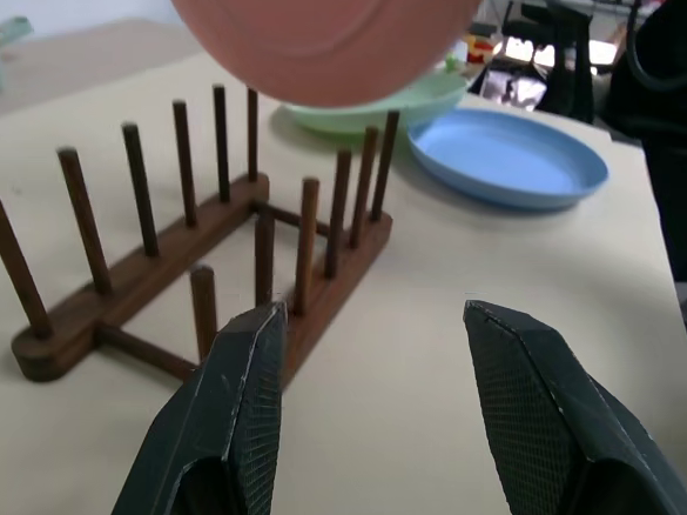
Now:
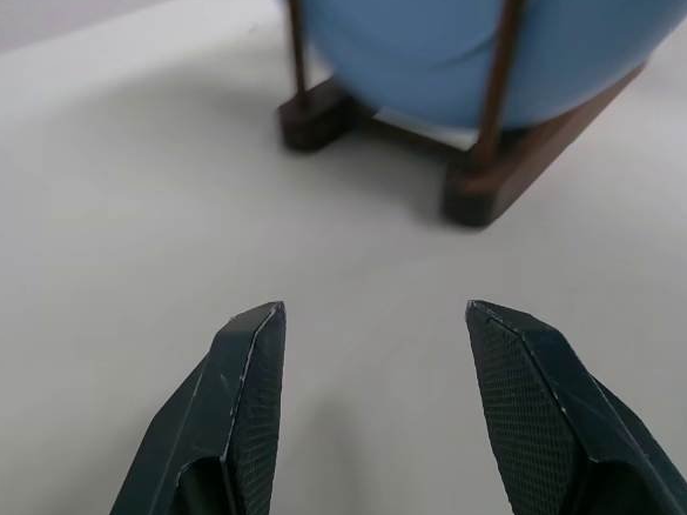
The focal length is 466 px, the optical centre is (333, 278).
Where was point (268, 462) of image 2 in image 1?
on the gripper
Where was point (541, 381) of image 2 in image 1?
on the gripper
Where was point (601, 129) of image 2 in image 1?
[352, 308]
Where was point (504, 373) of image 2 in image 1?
on the gripper
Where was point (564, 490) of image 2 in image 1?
on the gripper
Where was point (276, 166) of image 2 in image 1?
[22, 387]
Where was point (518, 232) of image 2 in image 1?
hidden
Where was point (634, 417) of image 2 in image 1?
on the gripper
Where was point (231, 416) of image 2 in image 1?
on the gripper
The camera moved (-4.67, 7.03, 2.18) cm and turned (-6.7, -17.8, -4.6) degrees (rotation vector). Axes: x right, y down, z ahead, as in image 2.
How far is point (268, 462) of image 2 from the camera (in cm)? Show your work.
Same point in image 1: it moves with the camera, so can't triangulate
Depth ~ 7.8 cm
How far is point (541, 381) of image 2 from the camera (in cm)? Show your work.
Same point in image 1: it moves with the camera, so can't triangulate
Depth ~ 6.8 cm
